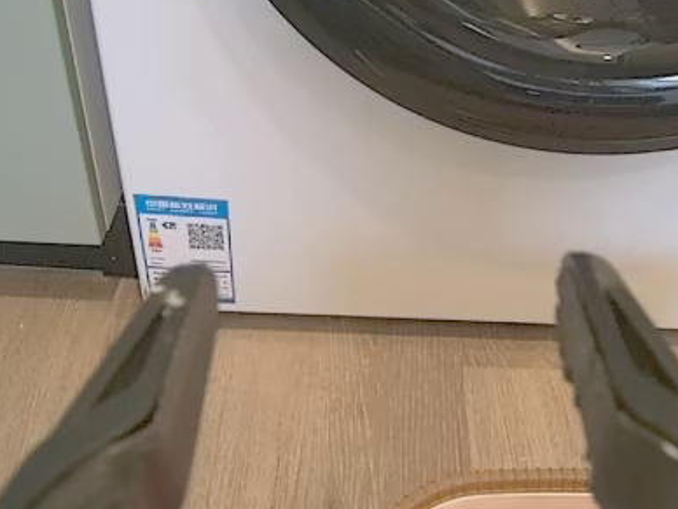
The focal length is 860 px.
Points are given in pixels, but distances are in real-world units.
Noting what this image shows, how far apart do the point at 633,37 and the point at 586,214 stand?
0.161 m

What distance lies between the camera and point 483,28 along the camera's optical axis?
0.487 meters

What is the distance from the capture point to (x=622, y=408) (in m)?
0.075

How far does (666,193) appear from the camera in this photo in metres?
0.593

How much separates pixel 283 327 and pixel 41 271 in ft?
0.749

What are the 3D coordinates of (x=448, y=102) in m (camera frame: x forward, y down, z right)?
(0.508, -0.092, 0.066)

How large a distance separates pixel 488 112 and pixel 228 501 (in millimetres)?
325

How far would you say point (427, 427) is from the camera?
661 millimetres

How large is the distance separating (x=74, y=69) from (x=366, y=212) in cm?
21.9

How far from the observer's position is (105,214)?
0.657 meters

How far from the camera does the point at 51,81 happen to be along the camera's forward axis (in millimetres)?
571

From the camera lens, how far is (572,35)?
48.8 centimetres

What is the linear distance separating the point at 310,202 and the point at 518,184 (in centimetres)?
14.8

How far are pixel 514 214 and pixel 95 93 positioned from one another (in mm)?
302

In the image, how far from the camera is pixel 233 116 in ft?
1.859

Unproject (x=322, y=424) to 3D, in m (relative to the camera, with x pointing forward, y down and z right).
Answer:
(0.664, 0.127, -0.011)

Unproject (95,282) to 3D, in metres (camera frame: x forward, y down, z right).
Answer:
(0.774, 0.023, -0.212)

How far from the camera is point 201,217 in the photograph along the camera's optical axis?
63.4 centimetres
